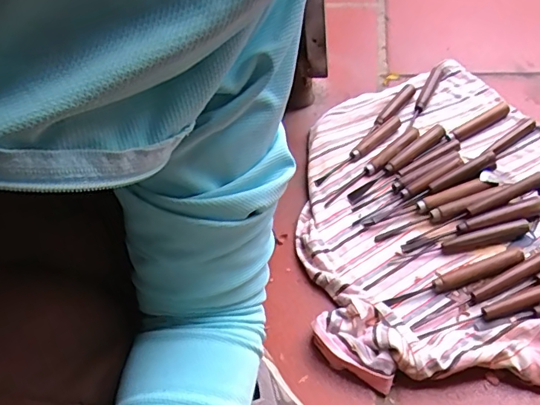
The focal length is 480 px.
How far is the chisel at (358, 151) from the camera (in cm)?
73.1
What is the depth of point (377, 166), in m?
0.693
